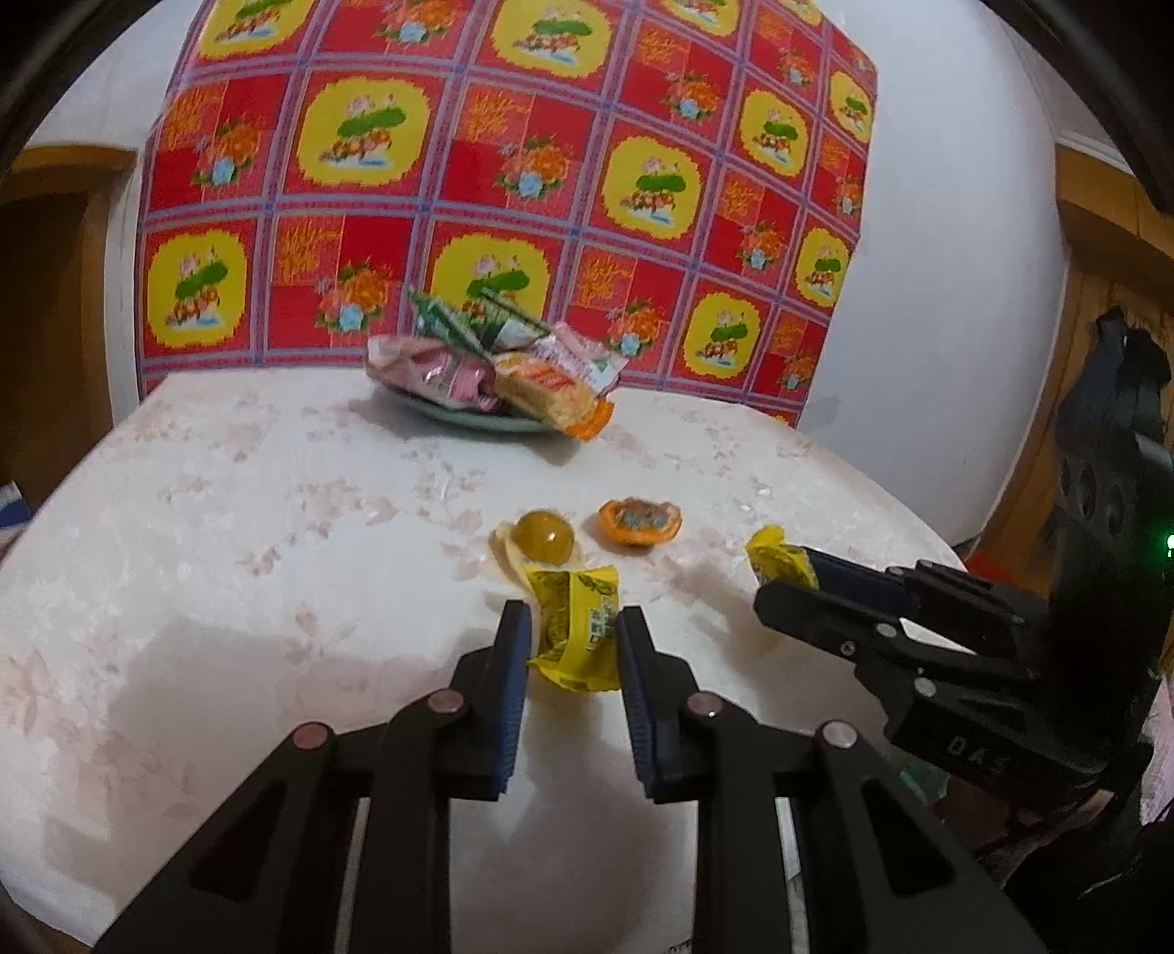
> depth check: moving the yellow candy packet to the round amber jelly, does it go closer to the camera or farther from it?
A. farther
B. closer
A
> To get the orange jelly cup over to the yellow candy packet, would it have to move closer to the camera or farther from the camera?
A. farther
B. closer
B
